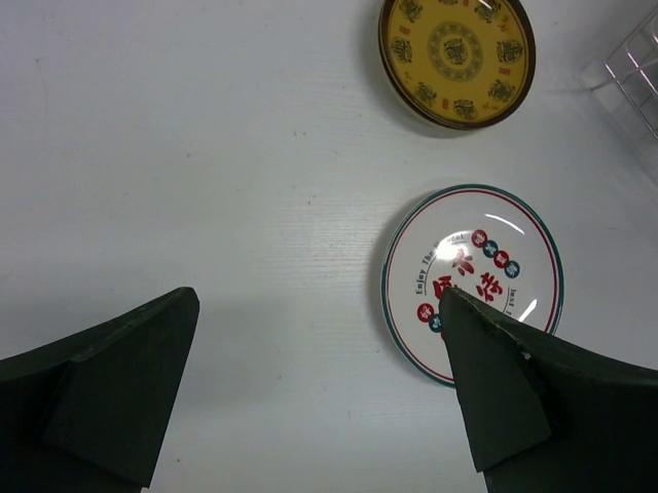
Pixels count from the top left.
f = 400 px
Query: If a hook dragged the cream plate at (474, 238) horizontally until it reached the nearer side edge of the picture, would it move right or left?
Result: right
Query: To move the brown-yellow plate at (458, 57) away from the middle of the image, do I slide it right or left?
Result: right
